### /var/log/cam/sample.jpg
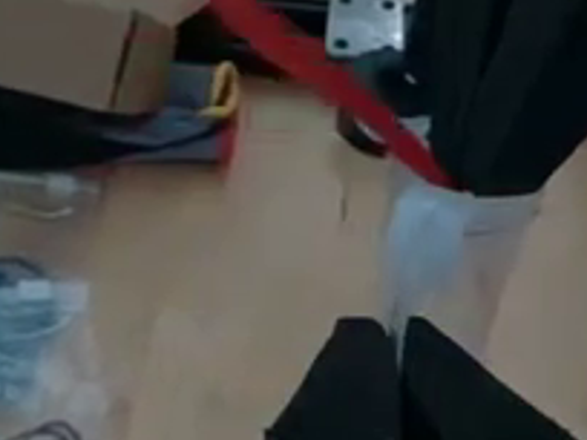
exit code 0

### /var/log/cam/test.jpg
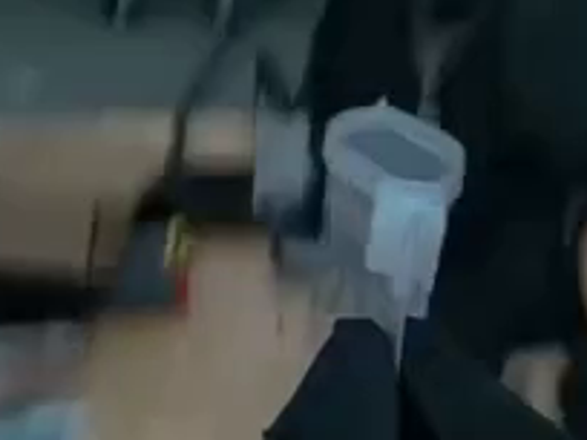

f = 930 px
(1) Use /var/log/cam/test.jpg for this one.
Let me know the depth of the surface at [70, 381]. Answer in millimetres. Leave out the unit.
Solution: 623
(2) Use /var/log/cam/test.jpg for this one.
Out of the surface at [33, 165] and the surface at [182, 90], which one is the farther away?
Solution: surface at [182, 90]
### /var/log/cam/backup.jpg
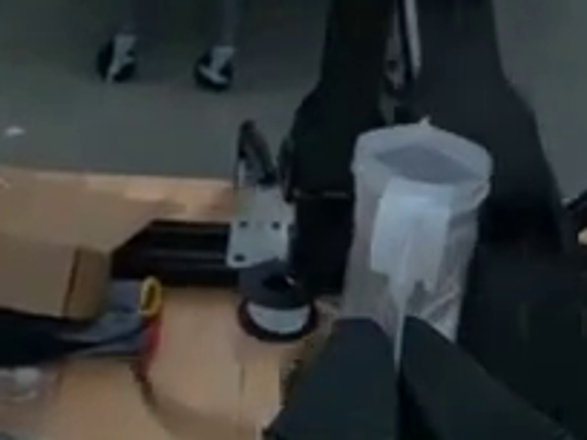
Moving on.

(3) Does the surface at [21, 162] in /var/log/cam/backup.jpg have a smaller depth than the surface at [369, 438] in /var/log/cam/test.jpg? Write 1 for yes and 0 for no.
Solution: 0
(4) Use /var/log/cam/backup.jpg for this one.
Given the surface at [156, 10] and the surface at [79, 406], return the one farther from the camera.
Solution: surface at [156, 10]
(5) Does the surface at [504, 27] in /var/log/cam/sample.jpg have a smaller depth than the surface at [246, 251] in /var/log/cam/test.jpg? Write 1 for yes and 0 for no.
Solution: 1
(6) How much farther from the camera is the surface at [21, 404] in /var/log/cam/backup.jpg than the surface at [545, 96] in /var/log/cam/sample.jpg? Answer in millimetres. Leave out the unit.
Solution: 515
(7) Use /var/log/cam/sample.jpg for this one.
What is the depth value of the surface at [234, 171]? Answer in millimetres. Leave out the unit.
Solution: 538
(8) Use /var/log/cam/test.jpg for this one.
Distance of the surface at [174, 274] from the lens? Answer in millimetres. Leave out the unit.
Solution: 676
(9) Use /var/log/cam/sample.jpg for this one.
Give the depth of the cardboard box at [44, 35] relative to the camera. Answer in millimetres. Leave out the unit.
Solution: 451
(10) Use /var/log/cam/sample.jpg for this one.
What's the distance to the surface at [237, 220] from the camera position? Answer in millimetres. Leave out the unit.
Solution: 509
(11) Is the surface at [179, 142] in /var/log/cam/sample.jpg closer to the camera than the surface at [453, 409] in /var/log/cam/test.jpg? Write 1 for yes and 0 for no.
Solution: 0
